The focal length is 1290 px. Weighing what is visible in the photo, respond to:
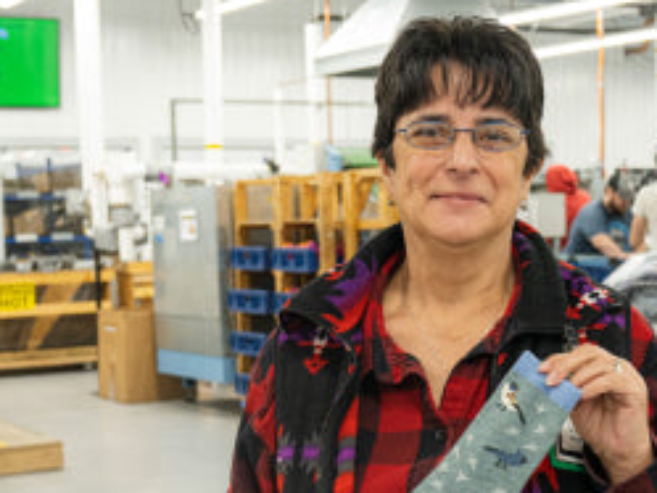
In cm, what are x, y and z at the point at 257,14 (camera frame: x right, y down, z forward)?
(-102, -341, 1969)

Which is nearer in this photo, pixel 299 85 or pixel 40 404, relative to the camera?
pixel 40 404

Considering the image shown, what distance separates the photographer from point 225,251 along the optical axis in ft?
32.1

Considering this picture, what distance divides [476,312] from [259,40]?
18.6 metres

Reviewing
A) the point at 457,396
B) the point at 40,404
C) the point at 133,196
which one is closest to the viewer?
the point at 457,396

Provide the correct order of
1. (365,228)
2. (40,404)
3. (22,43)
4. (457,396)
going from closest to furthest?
(457,396), (365,228), (40,404), (22,43)

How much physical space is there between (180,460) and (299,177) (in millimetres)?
2369

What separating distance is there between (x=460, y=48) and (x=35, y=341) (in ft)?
37.9

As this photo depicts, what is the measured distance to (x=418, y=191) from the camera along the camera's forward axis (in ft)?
4.73

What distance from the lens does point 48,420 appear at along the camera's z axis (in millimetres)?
9551

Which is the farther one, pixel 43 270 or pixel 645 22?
pixel 645 22

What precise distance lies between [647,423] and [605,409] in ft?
0.19

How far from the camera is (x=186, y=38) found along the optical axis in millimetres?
19322

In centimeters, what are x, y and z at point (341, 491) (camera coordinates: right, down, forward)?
(1, 26, 136)

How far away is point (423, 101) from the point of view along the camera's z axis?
145cm

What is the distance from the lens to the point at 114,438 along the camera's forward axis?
28.3ft

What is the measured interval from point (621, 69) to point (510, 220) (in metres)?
21.9

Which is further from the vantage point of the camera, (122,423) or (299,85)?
(299,85)

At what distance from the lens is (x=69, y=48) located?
61.0ft

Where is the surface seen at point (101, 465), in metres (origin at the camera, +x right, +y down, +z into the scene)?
(-1.32, 1.28, 7.65)

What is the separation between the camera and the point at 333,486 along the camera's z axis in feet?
4.51

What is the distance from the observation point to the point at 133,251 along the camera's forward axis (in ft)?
39.0

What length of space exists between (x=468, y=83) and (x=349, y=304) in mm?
281
